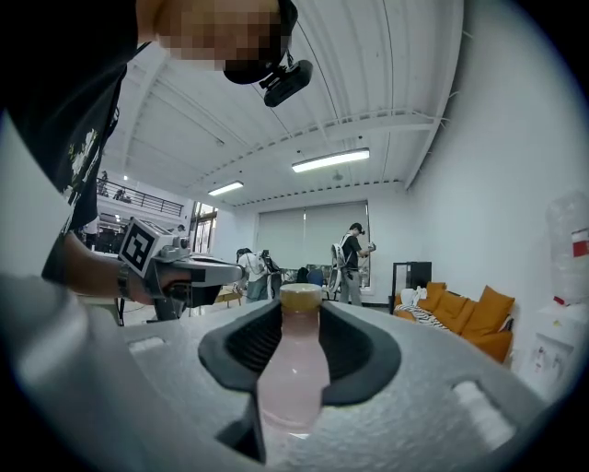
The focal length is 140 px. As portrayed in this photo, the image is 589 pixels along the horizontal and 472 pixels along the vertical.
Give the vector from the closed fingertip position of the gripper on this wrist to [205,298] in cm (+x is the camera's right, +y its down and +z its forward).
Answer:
(-16.4, 7.3, 11.0)

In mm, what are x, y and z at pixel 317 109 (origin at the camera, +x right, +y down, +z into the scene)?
(275, -1622, 1492)

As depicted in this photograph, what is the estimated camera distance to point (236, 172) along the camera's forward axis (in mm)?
3050

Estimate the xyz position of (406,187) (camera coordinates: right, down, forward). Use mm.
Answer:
(2709, -1074, 2849)

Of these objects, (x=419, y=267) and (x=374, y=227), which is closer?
(x=419, y=267)

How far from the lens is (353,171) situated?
112.10 inches

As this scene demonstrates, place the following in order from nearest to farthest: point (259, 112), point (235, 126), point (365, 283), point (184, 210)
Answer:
point (259, 112) → point (235, 126) → point (365, 283) → point (184, 210)

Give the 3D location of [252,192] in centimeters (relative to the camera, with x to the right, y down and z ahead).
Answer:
(-140.8, -121.4, 416.6)

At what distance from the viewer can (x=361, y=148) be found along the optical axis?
5.734ft

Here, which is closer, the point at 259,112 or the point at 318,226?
the point at 259,112

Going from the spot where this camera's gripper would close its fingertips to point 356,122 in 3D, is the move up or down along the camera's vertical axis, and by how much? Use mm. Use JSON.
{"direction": "up", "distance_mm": 1602}

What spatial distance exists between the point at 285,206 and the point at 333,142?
103.43 inches

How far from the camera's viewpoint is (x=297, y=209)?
4439 millimetres

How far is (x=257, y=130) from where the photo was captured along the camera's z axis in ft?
6.160

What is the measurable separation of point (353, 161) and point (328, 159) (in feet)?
2.984

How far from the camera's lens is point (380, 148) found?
2057mm

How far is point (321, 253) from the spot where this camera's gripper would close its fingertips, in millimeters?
3964

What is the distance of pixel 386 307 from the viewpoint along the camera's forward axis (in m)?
2.817

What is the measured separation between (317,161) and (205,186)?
3.363 meters

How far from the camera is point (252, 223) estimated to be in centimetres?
491.4

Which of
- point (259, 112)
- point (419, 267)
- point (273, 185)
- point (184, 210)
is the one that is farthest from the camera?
point (184, 210)

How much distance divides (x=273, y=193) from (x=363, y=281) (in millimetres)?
3622

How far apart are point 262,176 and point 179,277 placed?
11.333ft

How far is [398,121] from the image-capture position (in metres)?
1.326

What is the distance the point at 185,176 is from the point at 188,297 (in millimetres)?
4366

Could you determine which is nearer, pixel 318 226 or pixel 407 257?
pixel 407 257

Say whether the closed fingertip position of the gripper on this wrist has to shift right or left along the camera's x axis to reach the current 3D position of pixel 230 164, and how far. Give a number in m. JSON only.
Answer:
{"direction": "left", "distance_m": 1.446}
